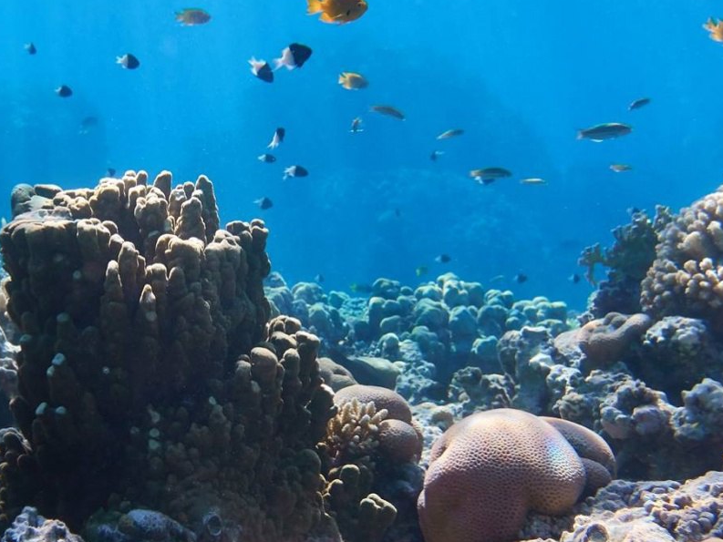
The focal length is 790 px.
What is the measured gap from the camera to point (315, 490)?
19.4 feet

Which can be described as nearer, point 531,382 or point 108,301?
point 108,301

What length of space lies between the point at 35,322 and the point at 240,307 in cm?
157

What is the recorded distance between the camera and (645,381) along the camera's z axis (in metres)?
8.89

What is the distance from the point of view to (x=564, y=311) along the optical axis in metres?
18.1

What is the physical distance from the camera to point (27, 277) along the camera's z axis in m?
5.39

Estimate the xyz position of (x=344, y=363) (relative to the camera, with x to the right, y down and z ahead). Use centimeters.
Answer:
(-31, 137, 1163)

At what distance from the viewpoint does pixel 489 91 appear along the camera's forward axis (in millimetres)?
57689

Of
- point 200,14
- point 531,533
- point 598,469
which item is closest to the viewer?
point 531,533

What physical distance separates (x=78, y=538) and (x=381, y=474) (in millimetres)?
3103

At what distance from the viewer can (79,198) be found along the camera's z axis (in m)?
6.11

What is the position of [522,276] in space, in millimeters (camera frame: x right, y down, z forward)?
(3094, 163, 17264)

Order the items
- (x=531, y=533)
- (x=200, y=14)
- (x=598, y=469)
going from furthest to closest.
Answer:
(x=200, y=14) → (x=598, y=469) → (x=531, y=533)

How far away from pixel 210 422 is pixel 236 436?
0.23m

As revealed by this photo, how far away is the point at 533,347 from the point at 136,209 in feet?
21.5

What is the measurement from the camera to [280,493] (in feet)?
18.6

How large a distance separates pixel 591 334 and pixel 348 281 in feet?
126

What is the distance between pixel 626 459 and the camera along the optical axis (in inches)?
310

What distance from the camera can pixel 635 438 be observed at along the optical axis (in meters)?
7.78

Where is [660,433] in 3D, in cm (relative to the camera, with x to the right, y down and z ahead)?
(250, 144, 757)

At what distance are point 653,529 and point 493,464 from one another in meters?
0.90

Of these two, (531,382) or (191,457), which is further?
(531,382)
